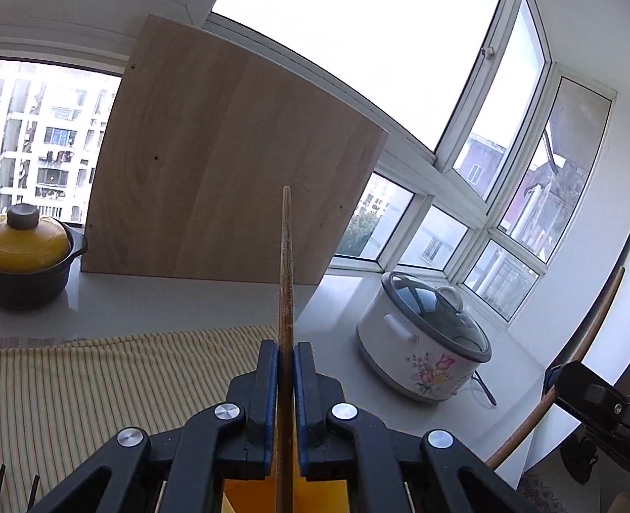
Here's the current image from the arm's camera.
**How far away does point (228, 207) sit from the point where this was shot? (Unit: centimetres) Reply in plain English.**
The camera is 52.5 cm from point (228, 207).

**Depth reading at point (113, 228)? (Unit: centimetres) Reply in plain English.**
Depth: 40.7 cm.

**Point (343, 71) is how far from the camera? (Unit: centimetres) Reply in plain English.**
Roughly 63.5 cm.

